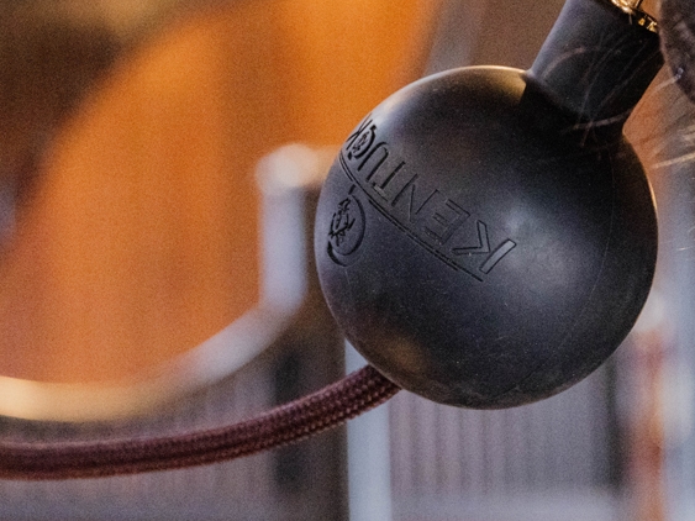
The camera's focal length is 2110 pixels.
Tell me how wide the black rubber ball at (484, 240) is. Measure in centimetres.
Answer:
8.8
Find the depth of the black rubber ball at (484, 240). Measure in centimetres.
Answer:
54.4
